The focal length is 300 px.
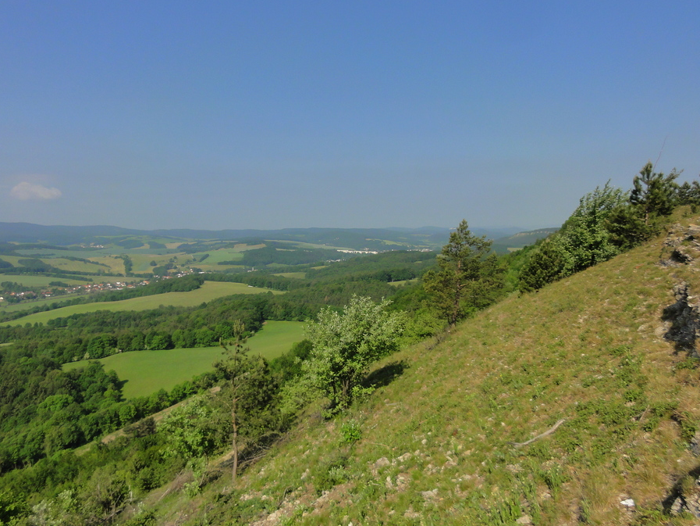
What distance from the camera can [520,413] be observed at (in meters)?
11.9

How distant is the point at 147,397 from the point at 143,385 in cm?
790

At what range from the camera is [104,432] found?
2197 inches

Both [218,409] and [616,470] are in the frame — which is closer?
[616,470]

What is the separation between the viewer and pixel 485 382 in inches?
600

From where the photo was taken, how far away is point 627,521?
245 inches

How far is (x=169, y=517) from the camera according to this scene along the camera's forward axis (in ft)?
47.5

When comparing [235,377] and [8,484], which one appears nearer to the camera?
[235,377]

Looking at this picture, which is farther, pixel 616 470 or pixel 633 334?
pixel 633 334

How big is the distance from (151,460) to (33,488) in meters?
16.8

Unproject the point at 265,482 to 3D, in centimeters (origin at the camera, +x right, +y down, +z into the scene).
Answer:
(-409, 1047, 1430)

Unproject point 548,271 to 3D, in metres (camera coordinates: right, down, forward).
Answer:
(18.15, 0.86, 28.99)

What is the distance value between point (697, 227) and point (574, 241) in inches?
565

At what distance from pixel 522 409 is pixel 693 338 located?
5915 millimetres

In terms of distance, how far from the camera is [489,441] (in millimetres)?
10970

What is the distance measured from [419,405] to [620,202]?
29.8 m

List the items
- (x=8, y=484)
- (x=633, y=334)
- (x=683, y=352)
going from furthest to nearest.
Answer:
(x=8, y=484) > (x=633, y=334) > (x=683, y=352)

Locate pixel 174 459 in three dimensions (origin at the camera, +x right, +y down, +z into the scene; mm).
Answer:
(-20538, 22896, 34238)

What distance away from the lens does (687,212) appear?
26005mm

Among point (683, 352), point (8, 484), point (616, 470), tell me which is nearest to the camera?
point (616, 470)

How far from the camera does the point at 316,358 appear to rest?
61.1 ft

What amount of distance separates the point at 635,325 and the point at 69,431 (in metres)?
80.0

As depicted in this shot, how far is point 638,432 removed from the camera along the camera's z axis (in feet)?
27.4
